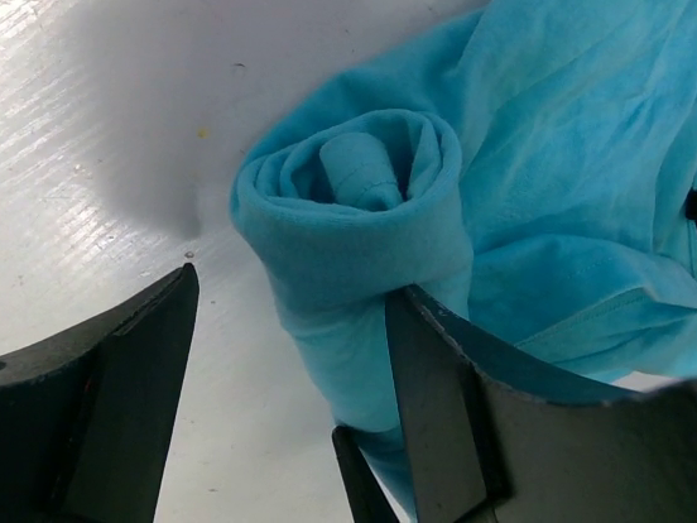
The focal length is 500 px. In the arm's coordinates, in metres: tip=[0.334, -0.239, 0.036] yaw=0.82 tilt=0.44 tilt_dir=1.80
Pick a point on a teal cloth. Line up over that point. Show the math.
Teal cloth: pixel (506, 166)
Going straight down, the gripper lands at: (290, 281)
Offset right in the picture ≈ 0.077 m
Offset up in the picture ≈ 0.025 m
Picture right, in the arm's axes = (cos(yaw), sin(yaw)) = (cos(0.82), sin(0.82)) = (0.682, 0.731)
Picture up, in the arm's axes = (-sin(yaw), cos(yaw)) = (-0.731, 0.682)
Move = offset right · picture right + offset up · picture up = 0.077 · (0.682, 0.731) + 0.025 · (-0.731, 0.682) = (0.034, 0.073) m
New position = tip + move = (0.334, -0.239) + (0.034, 0.073) = (0.368, -0.166) m
Length of the move = √(0.034² + 0.073²) = 0.081 m
Lined up to begin with (within 0.02 m)? 0.081 ≥ 0.02, so no
